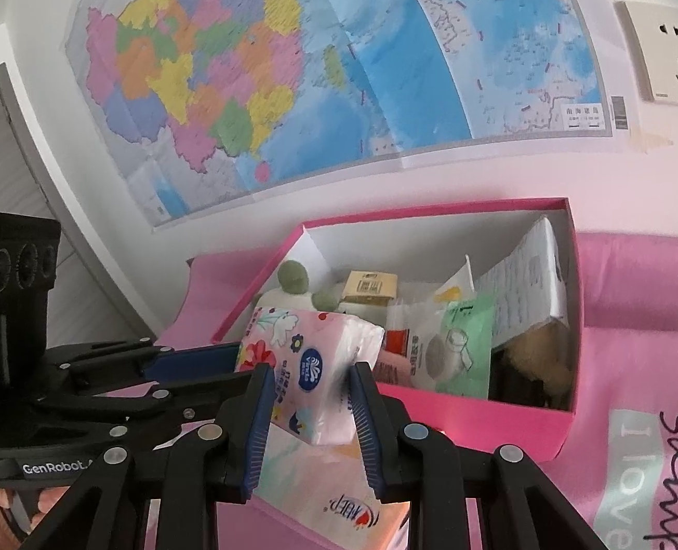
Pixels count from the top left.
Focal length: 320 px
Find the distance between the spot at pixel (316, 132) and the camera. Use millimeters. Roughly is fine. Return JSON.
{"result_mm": 328}
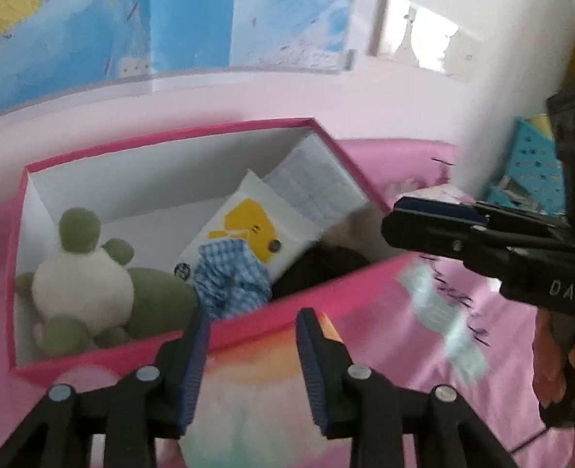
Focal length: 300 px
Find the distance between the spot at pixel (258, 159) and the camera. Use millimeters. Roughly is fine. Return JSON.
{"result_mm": 303}
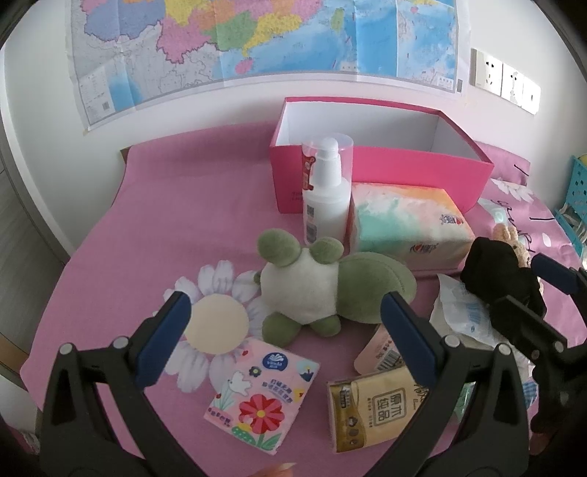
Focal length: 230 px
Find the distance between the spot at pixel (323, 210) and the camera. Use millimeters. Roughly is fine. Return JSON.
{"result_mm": 195}
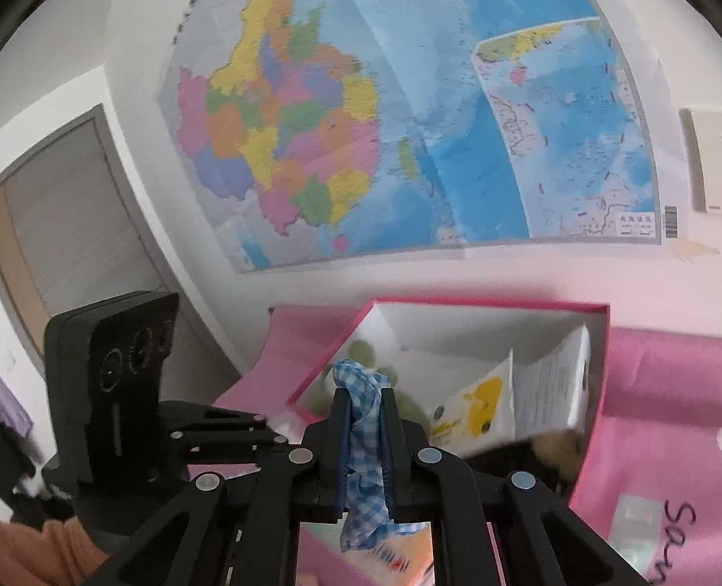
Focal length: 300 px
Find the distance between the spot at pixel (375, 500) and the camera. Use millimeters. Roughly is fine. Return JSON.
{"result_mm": 97}
